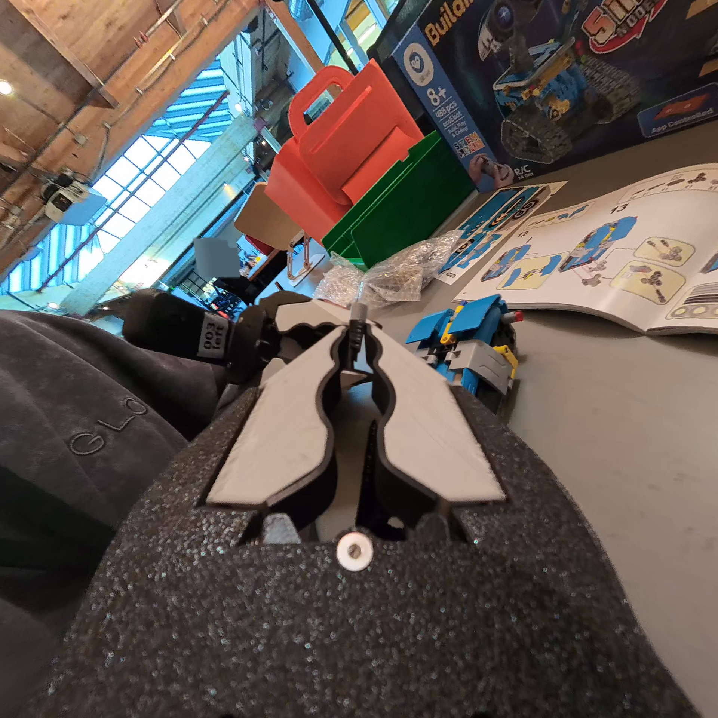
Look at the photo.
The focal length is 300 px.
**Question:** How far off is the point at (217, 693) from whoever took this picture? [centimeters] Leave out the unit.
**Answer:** 3.8

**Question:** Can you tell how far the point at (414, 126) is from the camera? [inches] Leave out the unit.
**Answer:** 26.8

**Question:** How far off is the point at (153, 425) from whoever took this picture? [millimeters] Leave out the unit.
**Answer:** 324

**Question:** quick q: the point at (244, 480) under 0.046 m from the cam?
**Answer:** No.

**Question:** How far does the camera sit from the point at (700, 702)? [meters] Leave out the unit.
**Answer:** 0.094

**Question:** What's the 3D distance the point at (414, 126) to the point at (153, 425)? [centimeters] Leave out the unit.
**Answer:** 77.8

